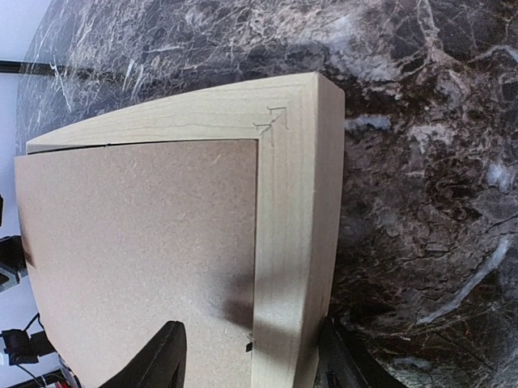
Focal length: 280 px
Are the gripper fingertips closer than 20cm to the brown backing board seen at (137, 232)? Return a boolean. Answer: true
